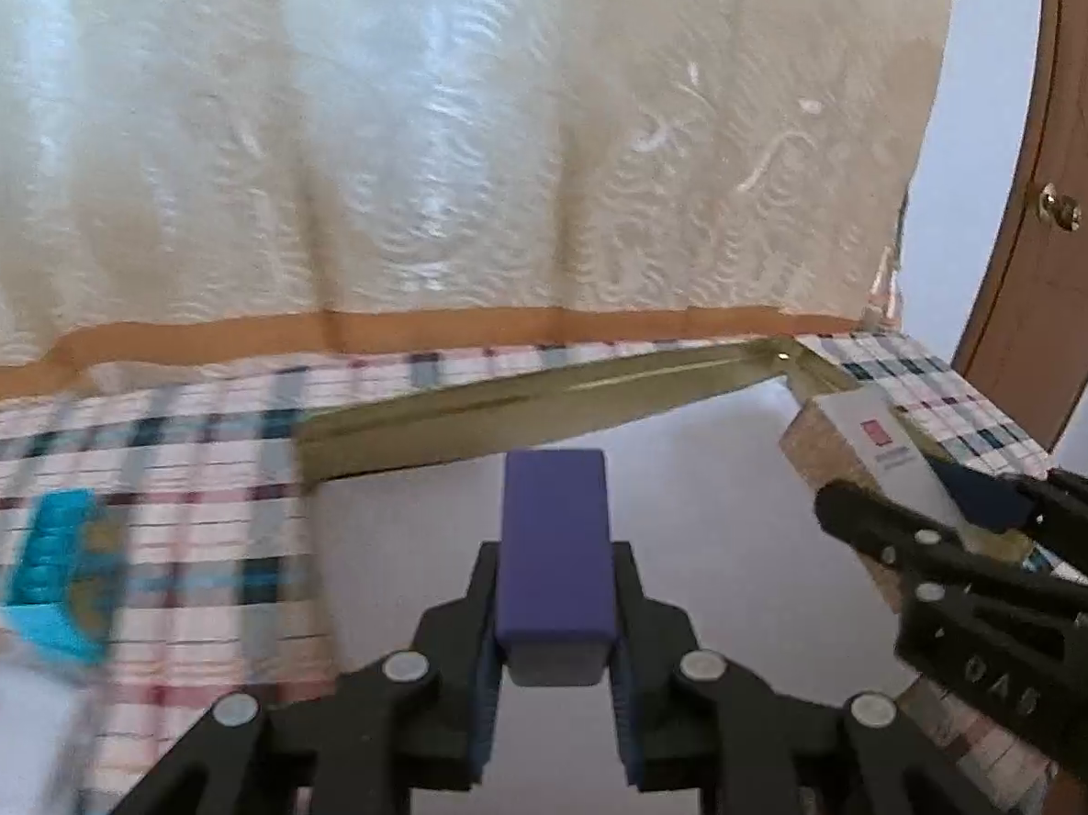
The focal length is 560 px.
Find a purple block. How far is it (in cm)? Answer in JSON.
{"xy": [557, 579], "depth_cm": 9.0}
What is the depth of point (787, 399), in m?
0.331
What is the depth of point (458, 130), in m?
0.267
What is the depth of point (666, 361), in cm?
29.8
